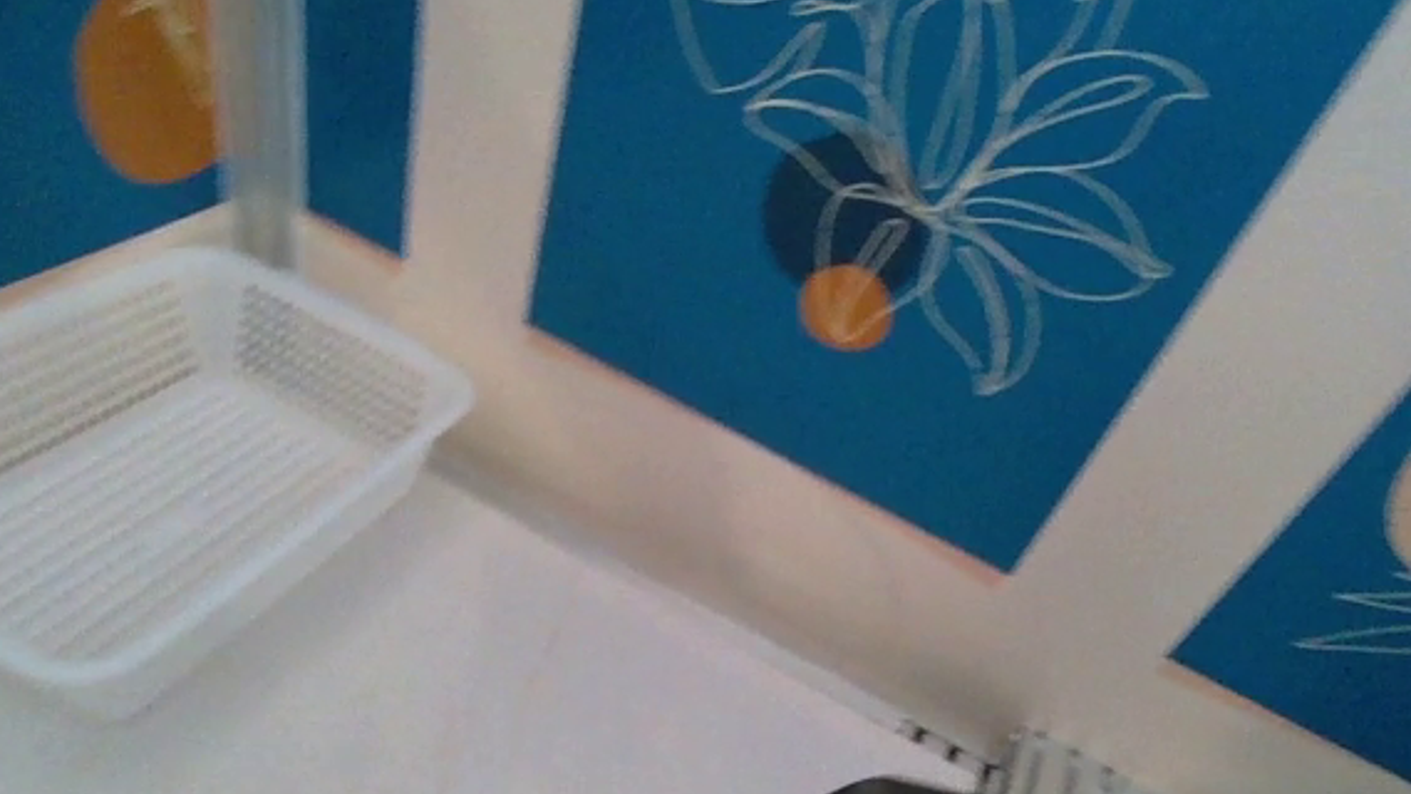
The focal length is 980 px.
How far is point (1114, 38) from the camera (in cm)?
50.0
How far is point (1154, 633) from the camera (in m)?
0.688
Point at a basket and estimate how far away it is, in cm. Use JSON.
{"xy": [187, 423], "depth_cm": 73.7}
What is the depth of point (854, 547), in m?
0.747
